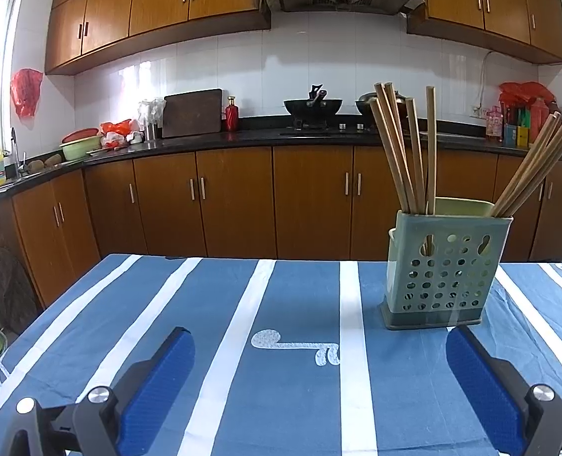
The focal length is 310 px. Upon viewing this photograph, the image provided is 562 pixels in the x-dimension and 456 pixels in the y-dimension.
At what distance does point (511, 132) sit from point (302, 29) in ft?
5.137

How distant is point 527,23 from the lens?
44.60 inches

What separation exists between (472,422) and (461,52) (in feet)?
7.450

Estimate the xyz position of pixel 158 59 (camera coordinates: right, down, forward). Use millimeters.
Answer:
(-916, -1209, 1849)

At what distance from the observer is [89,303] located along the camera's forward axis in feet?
1.310

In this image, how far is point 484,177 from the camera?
1353 millimetres

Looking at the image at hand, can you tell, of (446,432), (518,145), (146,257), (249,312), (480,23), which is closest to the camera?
(446,432)

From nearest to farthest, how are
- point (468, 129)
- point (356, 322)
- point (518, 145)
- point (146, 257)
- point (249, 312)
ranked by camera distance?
1. point (356, 322)
2. point (249, 312)
3. point (146, 257)
4. point (518, 145)
5. point (468, 129)

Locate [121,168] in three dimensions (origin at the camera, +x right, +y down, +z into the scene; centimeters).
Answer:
(-89.5, -33.7, 152.7)

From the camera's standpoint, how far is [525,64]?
5.002ft

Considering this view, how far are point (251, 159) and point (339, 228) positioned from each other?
56.1cm

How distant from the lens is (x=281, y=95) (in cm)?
187.0

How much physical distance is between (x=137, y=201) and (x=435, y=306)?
162.9 centimetres

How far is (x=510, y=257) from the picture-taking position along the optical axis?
1.484 m

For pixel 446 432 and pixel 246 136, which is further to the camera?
pixel 246 136

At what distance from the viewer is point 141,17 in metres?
1.403

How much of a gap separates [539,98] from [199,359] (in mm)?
2265

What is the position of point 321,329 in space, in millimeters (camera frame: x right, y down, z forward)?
(46, 119, 344)

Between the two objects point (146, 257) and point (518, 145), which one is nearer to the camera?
point (146, 257)

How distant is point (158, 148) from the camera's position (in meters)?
1.495

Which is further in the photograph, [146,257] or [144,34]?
[144,34]

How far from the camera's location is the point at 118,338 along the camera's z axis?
1.084 feet

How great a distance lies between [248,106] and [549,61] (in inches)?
87.61
